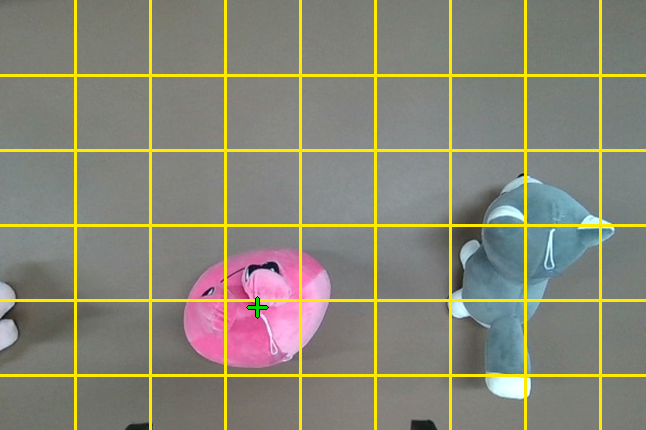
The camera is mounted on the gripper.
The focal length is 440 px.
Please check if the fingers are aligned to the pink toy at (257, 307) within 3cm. No.
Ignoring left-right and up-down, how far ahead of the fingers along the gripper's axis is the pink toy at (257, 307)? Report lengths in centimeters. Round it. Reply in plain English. Roughly 31cm ahead of the tips.
